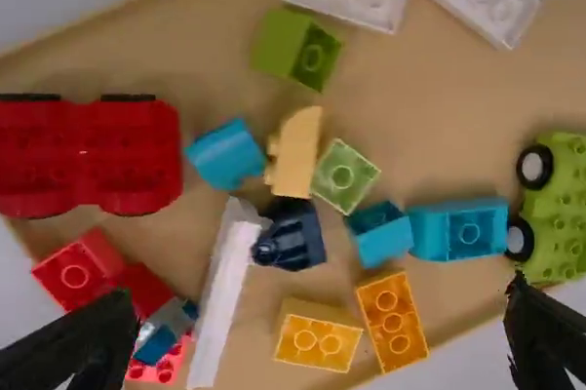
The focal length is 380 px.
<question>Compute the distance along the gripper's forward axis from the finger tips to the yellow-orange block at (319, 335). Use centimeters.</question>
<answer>9.0 cm</answer>
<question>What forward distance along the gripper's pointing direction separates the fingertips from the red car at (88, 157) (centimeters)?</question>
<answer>9.8 cm</answer>
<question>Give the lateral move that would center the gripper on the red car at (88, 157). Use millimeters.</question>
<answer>114 mm left</answer>
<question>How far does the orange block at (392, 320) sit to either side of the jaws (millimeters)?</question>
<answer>44 mm right</answer>
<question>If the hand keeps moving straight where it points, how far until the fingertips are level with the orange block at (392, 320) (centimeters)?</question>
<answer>10.1 cm</answer>
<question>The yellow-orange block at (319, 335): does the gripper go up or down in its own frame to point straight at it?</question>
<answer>down</answer>
